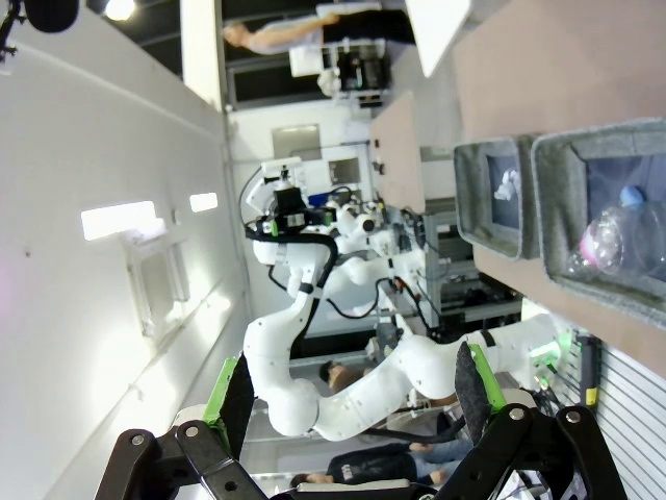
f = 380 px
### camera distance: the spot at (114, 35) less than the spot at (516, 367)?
nope

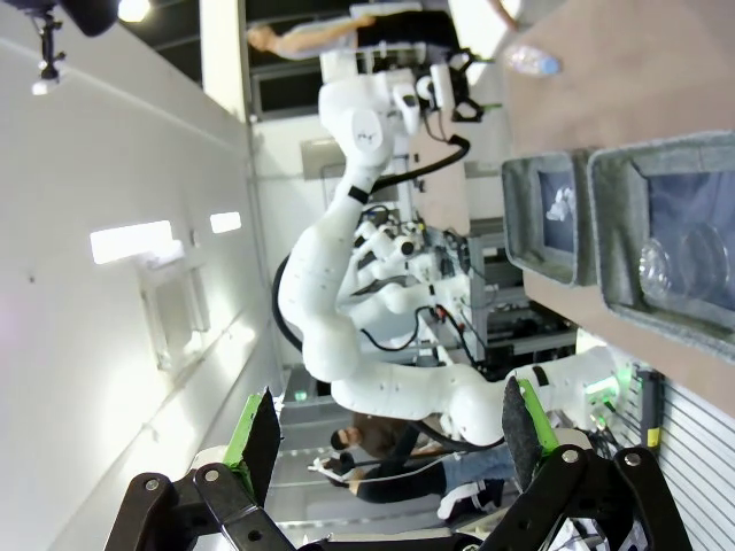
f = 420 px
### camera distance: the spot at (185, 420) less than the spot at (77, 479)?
nope

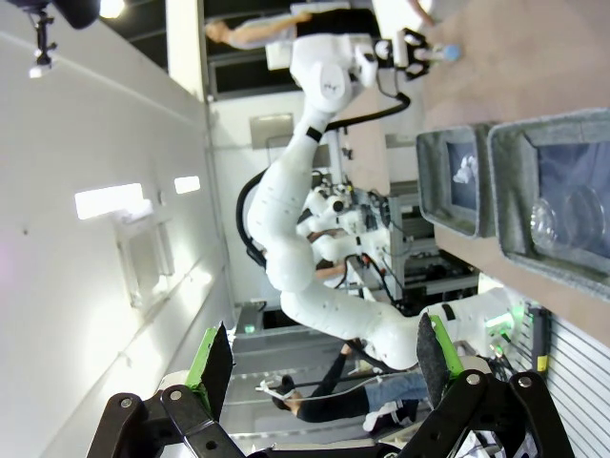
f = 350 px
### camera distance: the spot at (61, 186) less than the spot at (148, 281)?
yep

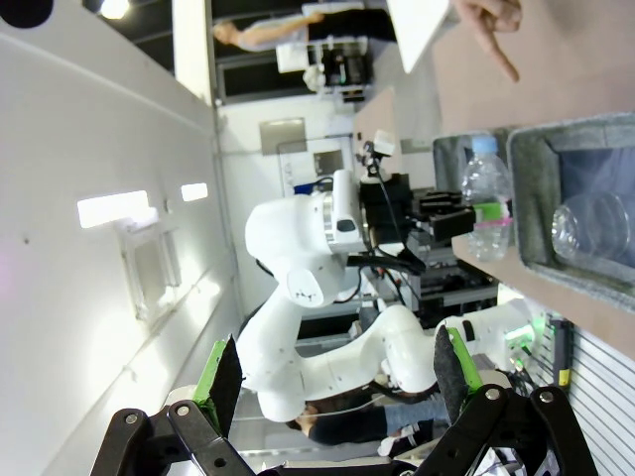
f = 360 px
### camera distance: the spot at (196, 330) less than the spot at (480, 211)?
nope

